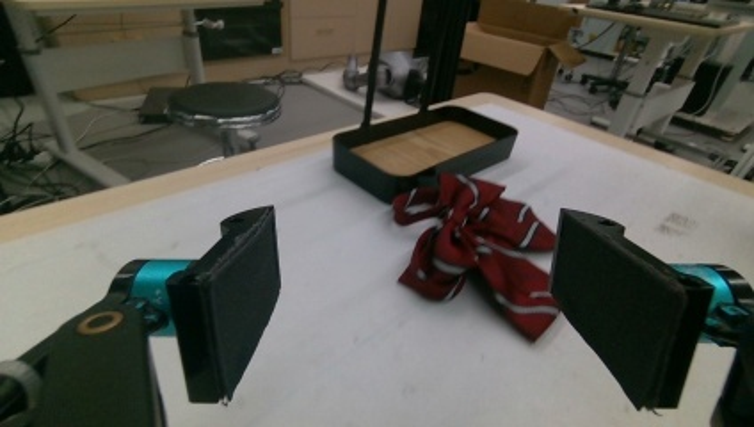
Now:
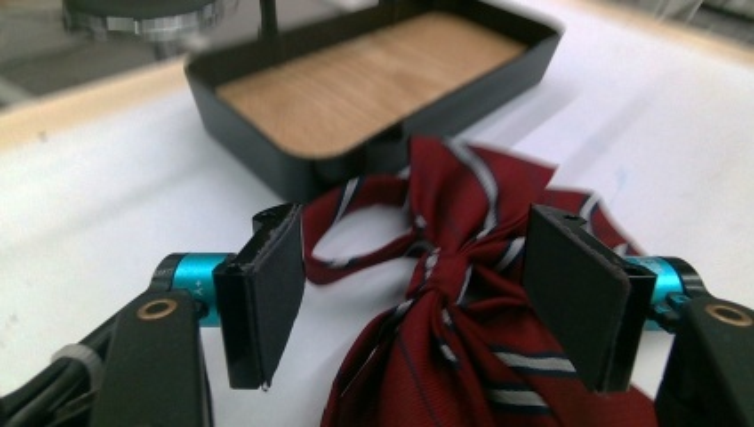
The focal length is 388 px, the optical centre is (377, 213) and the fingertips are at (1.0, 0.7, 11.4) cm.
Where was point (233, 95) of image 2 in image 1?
[355, 152]
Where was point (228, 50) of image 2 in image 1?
[349, 131]
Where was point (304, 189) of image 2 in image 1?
[392, 192]
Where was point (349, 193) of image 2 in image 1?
[412, 194]
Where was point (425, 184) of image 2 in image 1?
[447, 191]
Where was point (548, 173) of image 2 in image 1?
[501, 189]
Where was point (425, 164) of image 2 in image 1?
[446, 183]
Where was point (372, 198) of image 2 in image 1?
[422, 199]
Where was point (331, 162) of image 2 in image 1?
[405, 180]
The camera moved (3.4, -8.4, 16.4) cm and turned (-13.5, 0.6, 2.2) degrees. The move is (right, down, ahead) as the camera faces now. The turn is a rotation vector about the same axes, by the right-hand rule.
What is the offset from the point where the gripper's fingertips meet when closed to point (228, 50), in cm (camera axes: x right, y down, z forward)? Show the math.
In image 1: (349, 131)
Lens distortion: small
With the camera's turn undone = (349, 131) rotated by (13.5, -0.6, -2.2) degrees = (337, 30)
Shift in x = 337 − 228 = 109 px
Pixels from centre = 337 − 377 = -40 px
Depth = (focal length × move right − pixels from centre × move ahead) ÷ shift = (388 × 3.4 − (-40) × 16.4) ÷ 109 = (1319.2 − (-656)) ÷ 109 = 1975.2 ÷ 109 = 18.1 cm
Right of the camera = (x − centre x) × depth ÷ focal length = (228 − 377) × 18.1 ÷ 388 = -7.0 cm
Down from the camera = (y − centre y) × depth ÷ focal length = (50 − 213) × 18.1 ÷ 388 = -7.6 cm
From the fingertips = (right, down, depth) − fingertips = (-7.0, -7.6, 18.1) − (1.0, 0.7, 11.4) = (-8.0, -8.3, 6.7) cm
Between the fingers? no
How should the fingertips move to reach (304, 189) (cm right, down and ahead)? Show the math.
In image 1: (392, 192)
Lens distortion: small
With the camera's turn undone = (392, 192) rotated by (13.5, -0.6, -2.2) degrees = (386, 97)
Shift in y = 97 − 189 = -92 px
Pixels from centre = 97 − 213 = -116 px
Depth = (focal length × move down − pixels from centre × move ahead) ÷ shift = (388 × (-8.4) − (-116) × 16.4) ÷ (-92) = (-3259.2 − (-1902.4)) ÷ (-92) = -1356.8 ÷ (-92) = 14.7 cm
Right of the camera = (x − centre x) × depth ÷ focal length = (304 − 377) × 14.7 ÷ 388 = -2.8 cm
Down from the camera = (y − centre y) × depth ÷ focal length = (189 − 213) × 14.7 ÷ 388 = -0.9 cm
From the fingertips = (right, down, depth) − fingertips = (-2.8, -0.9, 14.7) − (1.0, 0.7, 11.4) = (-3.8, -1.6, 3.3) cm
Between the fingers? no
